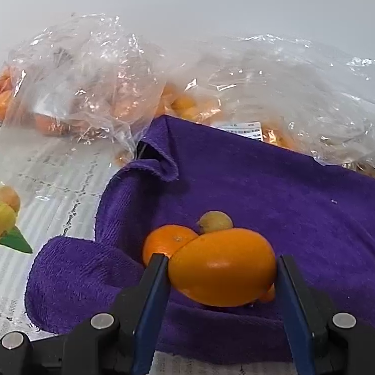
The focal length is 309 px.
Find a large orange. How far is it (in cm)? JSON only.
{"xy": [221, 265], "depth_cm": 10.5}
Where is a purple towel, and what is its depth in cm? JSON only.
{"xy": [307, 197], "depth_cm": 32.2}
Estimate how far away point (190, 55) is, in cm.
35.3
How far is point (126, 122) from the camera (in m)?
0.27
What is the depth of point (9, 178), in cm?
21.3
